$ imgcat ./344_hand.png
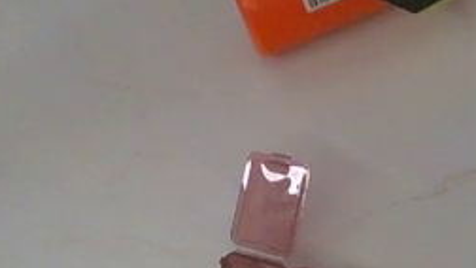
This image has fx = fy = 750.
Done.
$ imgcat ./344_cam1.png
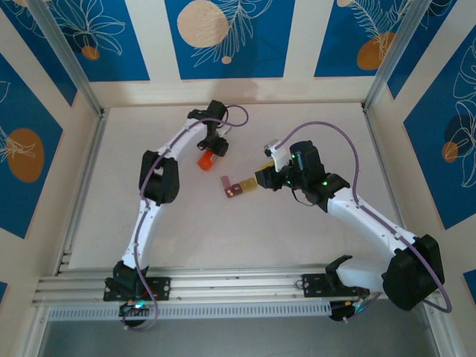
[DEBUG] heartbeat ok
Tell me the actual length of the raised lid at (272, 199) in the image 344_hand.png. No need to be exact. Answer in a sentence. The longest visible dimension of the raised lid at (272, 199) in the image 344_hand.png is 0.04 m.
